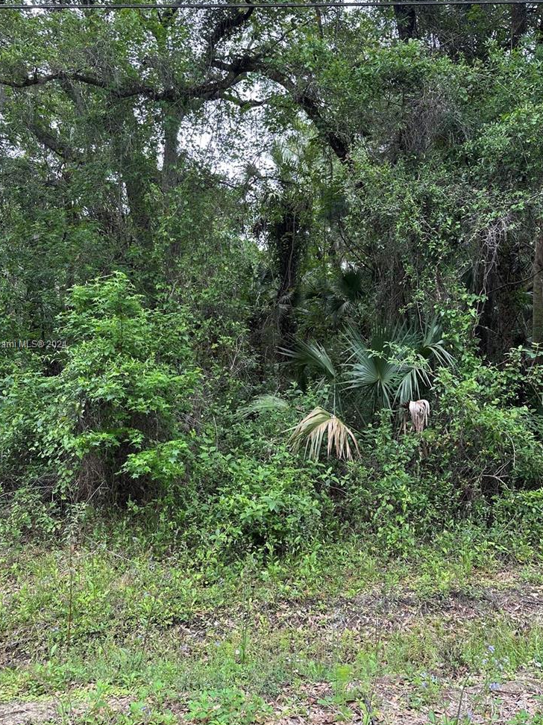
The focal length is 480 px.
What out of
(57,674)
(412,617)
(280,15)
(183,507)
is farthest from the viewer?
(280,15)

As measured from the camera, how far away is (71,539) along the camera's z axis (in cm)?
491

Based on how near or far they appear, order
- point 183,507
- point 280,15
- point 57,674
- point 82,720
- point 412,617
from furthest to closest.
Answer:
1. point 280,15
2. point 183,507
3. point 412,617
4. point 57,674
5. point 82,720

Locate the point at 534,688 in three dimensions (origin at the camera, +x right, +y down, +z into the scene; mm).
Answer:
(1532, 1895, 2886)

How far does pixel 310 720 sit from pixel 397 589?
6.13 feet

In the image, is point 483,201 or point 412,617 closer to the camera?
point 412,617

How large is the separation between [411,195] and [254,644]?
543 centimetres

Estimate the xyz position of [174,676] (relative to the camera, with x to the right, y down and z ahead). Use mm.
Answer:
(-618, 1980, 3107)

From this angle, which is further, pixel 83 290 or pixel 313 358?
pixel 313 358

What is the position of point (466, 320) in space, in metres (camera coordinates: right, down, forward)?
(2.37, -0.52, 5.85)

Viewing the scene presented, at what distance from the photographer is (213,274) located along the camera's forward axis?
7486mm

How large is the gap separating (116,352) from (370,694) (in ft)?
13.1

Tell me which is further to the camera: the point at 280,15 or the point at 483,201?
the point at 280,15

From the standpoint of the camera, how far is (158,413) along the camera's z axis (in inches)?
215

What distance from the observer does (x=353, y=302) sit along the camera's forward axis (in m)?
7.96

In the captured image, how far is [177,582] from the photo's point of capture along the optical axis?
170 inches

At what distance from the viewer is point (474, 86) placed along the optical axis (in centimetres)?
667

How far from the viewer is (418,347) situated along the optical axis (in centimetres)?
617

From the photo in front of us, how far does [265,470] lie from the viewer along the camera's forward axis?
17.1ft

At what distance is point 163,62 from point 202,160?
1.63 meters

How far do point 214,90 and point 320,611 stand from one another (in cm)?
840

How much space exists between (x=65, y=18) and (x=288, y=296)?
5.81 meters

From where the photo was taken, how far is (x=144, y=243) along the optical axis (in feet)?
26.8
